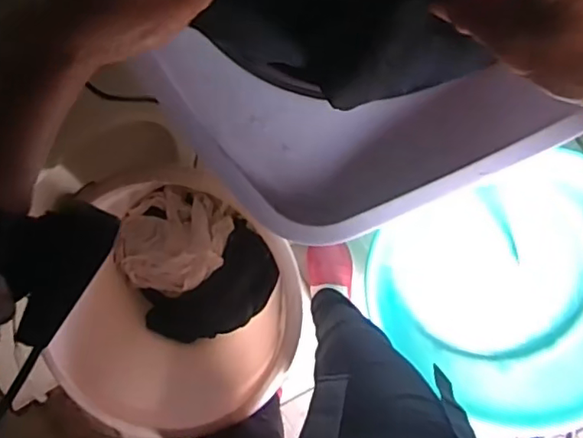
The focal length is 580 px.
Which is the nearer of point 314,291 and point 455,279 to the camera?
point 314,291

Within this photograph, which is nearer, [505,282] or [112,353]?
[112,353]

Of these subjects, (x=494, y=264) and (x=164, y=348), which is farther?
(x=494, y=264)

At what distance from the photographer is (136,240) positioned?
99.3 cm

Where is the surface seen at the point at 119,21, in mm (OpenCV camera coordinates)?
(-79, -91, 256)

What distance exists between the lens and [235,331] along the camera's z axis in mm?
1070

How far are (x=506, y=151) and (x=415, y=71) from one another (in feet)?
0.24

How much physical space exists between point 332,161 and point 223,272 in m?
0.65

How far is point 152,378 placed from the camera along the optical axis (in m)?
0.89

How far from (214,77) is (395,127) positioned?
0.13m

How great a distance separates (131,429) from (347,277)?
1.867 feet

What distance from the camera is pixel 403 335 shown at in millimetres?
1175

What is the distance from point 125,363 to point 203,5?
704 millimetres

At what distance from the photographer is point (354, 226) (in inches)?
15.29

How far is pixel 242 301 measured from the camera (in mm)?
1040

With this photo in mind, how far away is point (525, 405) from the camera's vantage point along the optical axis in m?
1.21

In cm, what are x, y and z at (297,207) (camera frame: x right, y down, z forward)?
(0.3, -0.9, 40.9)

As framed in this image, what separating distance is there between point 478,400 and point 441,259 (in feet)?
1.01

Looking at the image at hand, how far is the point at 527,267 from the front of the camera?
4.335 ft

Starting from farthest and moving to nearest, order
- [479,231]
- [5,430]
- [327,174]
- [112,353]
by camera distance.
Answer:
[479,231]
[5,430]
[112,353]
[327,174]

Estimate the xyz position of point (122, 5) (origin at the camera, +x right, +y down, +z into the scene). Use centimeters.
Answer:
(-7.8, -9.9, 25.6)

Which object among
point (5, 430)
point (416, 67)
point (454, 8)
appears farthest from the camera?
point (5, 430)

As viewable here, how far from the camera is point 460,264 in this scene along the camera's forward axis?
54.72 inches
